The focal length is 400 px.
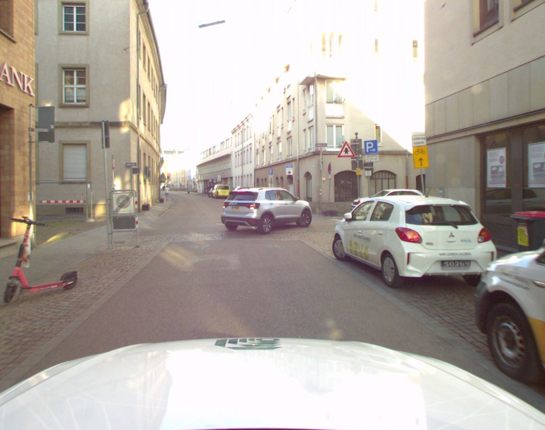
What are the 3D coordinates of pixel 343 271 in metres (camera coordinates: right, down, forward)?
(1.30, 1.03, 7.70)

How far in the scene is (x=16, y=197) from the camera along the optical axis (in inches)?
368

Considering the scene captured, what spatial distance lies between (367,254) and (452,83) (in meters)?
5.96

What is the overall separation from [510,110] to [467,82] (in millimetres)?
1750

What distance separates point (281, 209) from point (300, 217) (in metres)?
1.20

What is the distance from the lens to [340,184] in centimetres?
2811

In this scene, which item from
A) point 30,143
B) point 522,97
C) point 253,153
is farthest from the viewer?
point 253,153

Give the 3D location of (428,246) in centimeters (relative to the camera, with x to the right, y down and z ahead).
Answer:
(235, 47, 633)

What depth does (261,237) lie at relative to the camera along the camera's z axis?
12.6m

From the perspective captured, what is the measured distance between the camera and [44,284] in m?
5.89

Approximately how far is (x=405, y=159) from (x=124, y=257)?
1934 centimetres

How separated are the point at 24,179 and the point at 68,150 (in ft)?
42.0

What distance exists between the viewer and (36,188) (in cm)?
1040

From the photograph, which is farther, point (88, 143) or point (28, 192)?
point (88, 143)

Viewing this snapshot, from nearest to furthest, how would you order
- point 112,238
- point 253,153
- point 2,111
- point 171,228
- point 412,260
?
point 412,260 → point 2,111 → point 112,238 → point 171,228 → point 253,153

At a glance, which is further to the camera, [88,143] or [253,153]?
[253,153]

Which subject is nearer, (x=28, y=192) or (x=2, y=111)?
(x=2, y=111)

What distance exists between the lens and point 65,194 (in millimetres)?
21138

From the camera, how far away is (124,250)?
33.5 feet

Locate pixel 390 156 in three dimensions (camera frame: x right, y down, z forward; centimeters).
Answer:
(699, -353, 2423)

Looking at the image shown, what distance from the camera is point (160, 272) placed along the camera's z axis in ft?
24.1

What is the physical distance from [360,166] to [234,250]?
15997 millimetres

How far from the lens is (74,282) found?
6.34m
